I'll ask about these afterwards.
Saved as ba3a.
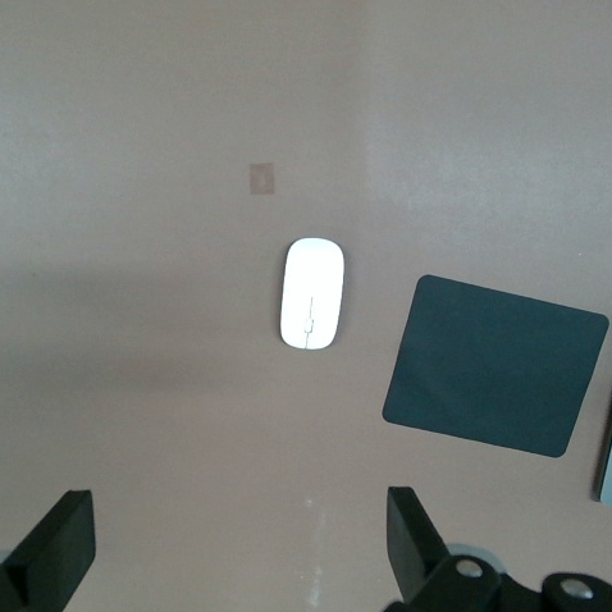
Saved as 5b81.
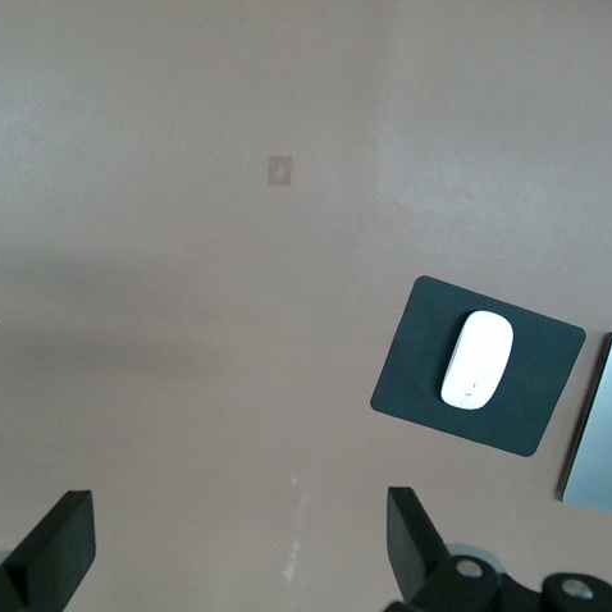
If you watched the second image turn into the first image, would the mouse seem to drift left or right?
left
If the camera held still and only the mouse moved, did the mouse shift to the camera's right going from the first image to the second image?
yes
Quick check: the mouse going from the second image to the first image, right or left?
left
